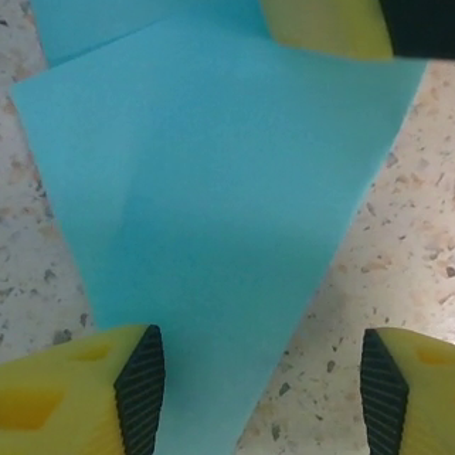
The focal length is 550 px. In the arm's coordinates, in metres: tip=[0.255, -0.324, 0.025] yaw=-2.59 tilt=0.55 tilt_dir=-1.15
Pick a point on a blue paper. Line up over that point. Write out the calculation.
Blue paper: pixel (209, 155)
Going straight down, the gripper lands at: (256, 332)
Gap right in the picture ≈ -0.010 m
Gap up in the picture ≈ 0.034 m
Picture right, in the arm's axes = (cos(yaw), sin(yaw)) = (cos(-2.59), sin(-2.59)) = (-0.852, -0.524)
Picture up, in the arm's axes = (-sin(yaw), cos(yaw)) = (0.524, -0.852)
Move = gap right · picture right + gap up · picture up = -0.010 · (-0.852, -0.524) + 0.034 · (0.524, -0.852) = (0.026, -0.024) m
Target = tip + move = (0.255, -0.324) + (0.026, -0.024) = (0.281, -0.348) m
Length of the move = √(0.026² + (-0.024)²) = 0.035 m
Already lined up (within 0.02 m)? 0.035 ≥ 0.02, so no
